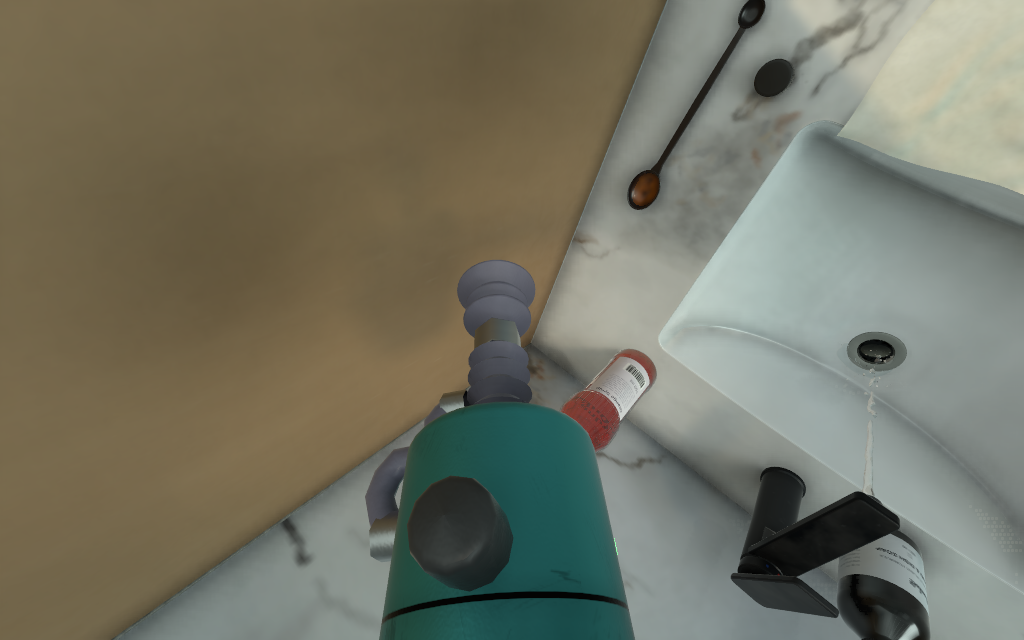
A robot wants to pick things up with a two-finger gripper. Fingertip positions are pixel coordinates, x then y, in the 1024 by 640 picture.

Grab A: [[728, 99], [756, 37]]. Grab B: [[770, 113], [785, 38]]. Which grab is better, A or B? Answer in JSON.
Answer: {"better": "B", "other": "misses"}

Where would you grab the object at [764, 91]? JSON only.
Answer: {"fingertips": [[760, 108], [792, 44]]}

